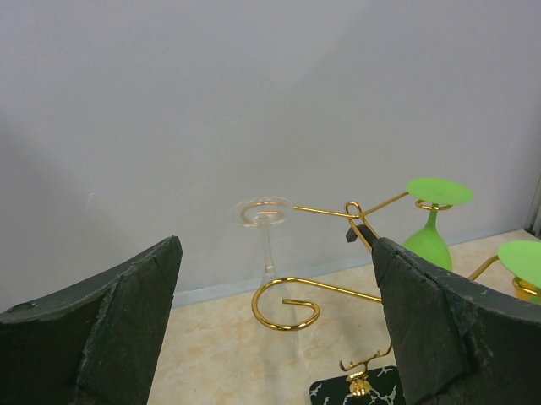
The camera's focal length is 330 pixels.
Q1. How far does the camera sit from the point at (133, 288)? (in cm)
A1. 10.1 cm

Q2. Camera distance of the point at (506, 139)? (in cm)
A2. 69.2 cm

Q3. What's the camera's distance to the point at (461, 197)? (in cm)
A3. 38.7 cm

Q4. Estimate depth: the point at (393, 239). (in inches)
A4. 29.1 in

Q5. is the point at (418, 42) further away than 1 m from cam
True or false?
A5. false

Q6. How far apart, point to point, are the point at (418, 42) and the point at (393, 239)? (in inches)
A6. 15.7 in

